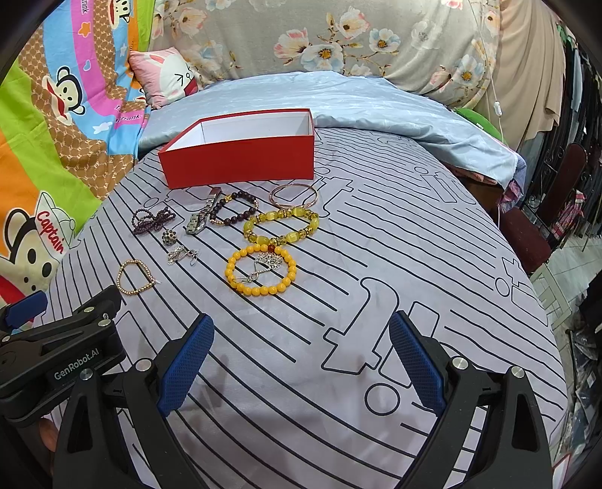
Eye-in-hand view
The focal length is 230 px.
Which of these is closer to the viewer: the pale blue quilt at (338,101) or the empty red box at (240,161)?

The empty red box is in front.

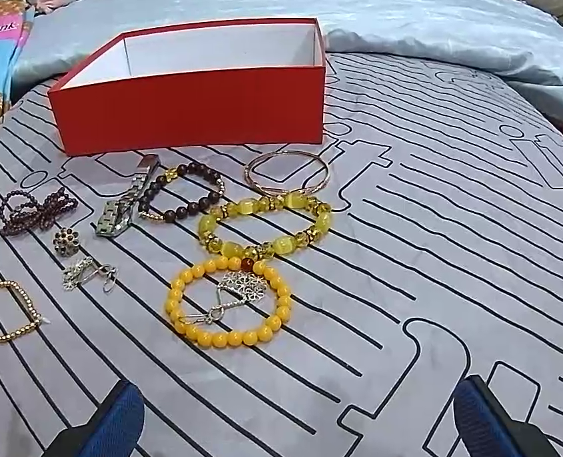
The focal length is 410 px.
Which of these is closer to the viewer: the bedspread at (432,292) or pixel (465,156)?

The bedspread at (432,292) is in front.

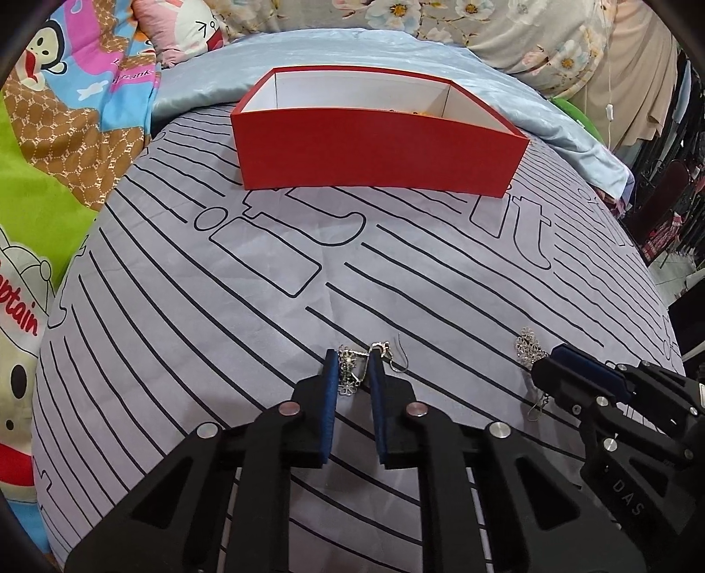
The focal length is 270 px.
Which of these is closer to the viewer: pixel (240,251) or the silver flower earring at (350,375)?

The silver flower earring at (350,375) is in front.

